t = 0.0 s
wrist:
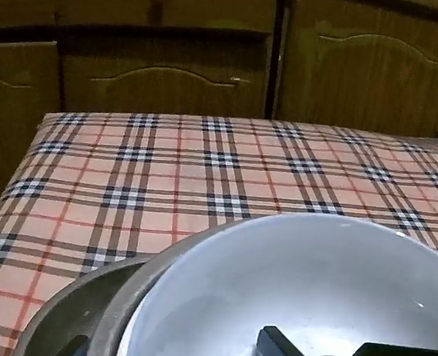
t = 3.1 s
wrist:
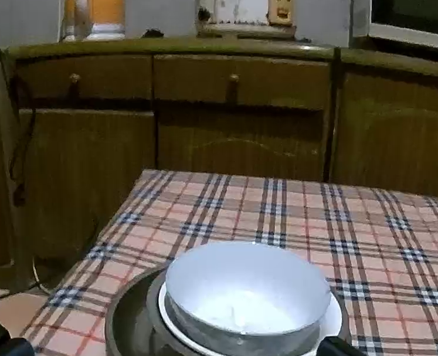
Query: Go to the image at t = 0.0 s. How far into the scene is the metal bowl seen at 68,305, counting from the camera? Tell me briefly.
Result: Estimated at 23.5 centimetres.
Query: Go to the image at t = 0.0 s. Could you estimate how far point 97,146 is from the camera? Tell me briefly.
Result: Estimated at 48.0 centimetres.
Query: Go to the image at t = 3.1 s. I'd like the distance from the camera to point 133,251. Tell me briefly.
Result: Estimated at 48.1 centimetres.
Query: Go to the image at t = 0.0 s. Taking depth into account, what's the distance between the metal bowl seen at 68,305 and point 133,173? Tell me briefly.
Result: ~21.5 centimetres
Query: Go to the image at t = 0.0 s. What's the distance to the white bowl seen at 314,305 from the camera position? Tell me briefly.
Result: 19.4 centimetres, roughly.
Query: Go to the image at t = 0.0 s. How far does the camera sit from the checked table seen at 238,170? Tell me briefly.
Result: That's 46.8 centimetres.
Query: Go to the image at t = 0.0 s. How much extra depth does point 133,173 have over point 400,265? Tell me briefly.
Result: Approximately 24.7 centimetres.
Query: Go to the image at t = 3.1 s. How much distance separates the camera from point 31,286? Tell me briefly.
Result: The depth is 110.1 centimetres.
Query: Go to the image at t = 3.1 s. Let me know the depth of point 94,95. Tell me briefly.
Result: 91.3 centimetres or so.
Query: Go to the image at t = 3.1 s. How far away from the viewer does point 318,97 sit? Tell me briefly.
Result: Its depth is about 83.0 centimetres.
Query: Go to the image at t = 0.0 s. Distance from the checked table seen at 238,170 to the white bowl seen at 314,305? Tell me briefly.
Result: Somewhere around 28.3 centimetres.
